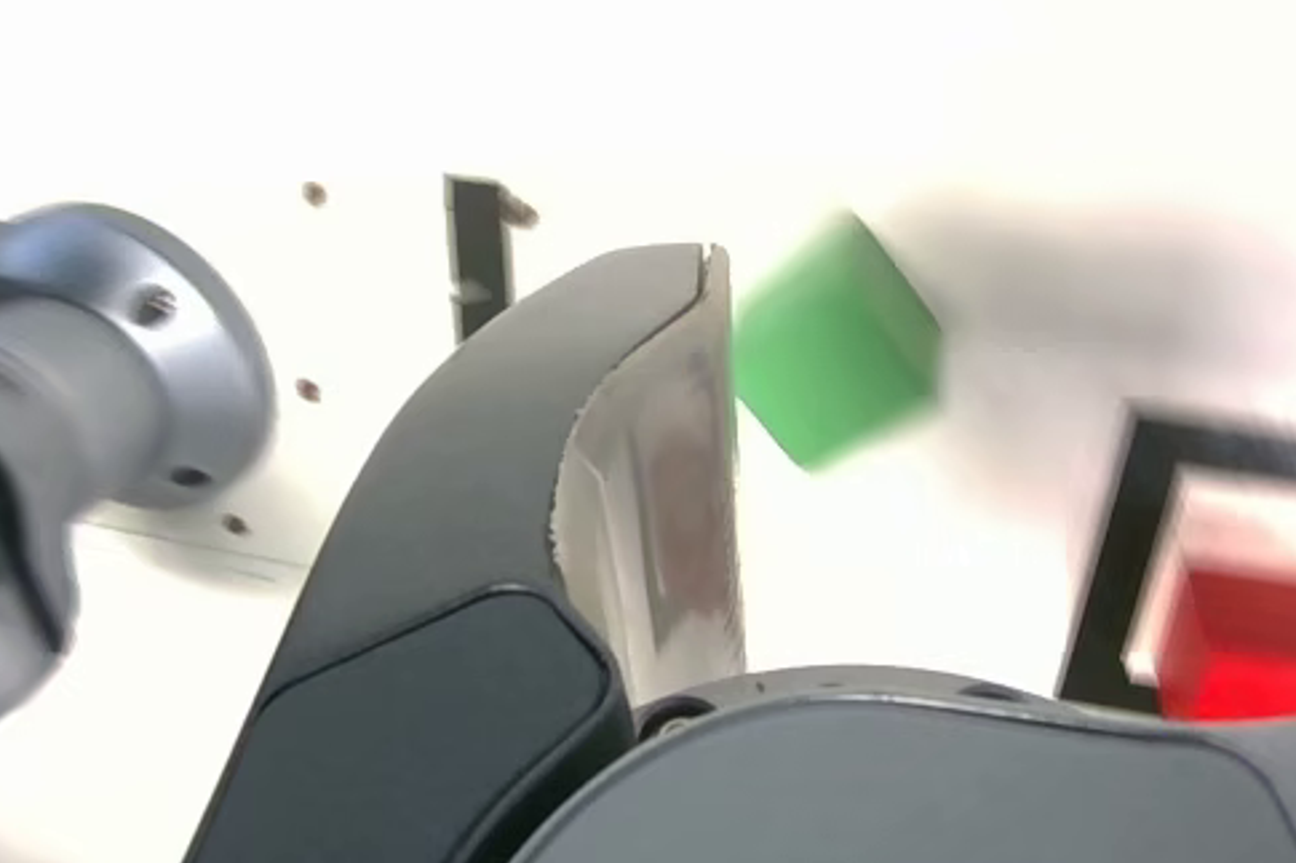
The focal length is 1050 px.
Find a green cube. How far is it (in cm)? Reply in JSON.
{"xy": [835, 337], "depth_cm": 24.0}
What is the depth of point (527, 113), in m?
0.276
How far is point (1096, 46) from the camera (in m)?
0.239
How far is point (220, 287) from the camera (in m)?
0.319
